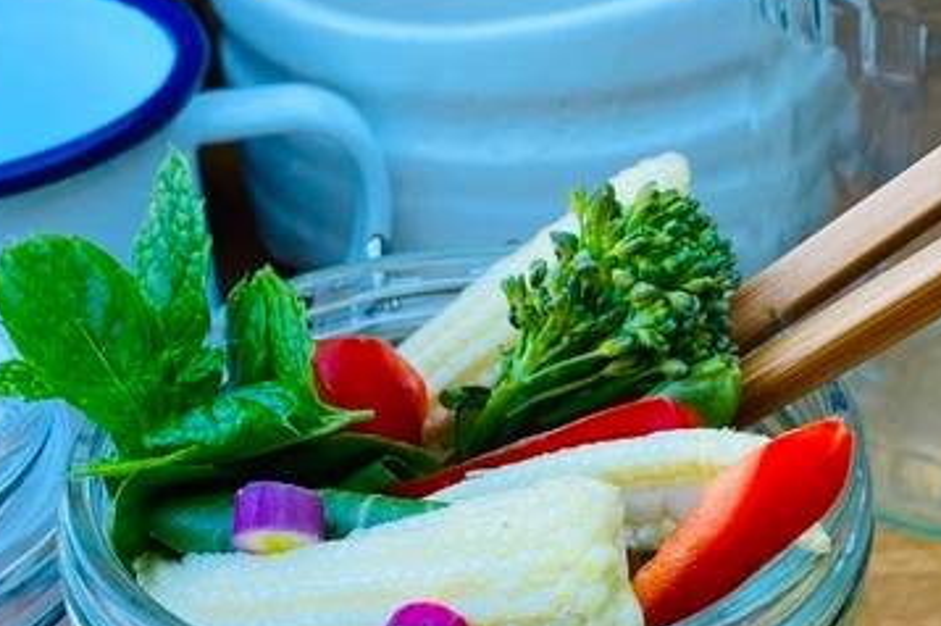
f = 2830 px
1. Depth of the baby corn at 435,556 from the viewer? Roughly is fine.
32cm
